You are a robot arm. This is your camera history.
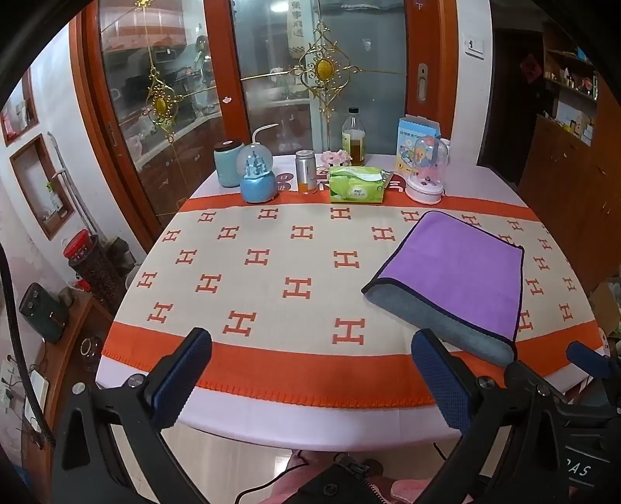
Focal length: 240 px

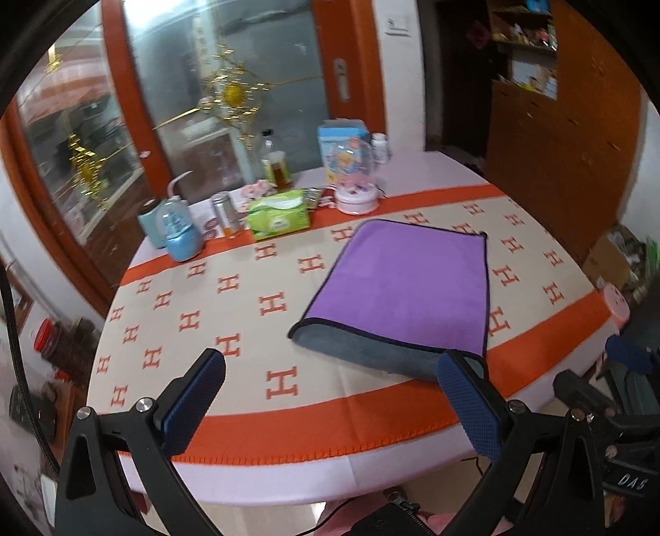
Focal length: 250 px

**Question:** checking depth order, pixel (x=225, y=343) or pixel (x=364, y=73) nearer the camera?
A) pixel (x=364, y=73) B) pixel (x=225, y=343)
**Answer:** B

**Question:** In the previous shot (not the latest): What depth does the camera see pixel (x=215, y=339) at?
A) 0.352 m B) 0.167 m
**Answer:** A

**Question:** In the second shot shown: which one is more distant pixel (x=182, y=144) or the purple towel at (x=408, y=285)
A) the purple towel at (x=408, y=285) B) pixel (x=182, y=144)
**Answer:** B

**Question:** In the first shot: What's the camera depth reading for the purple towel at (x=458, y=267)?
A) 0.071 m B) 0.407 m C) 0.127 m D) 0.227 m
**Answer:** B

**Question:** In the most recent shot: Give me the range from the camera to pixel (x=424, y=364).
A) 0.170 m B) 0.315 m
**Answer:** B

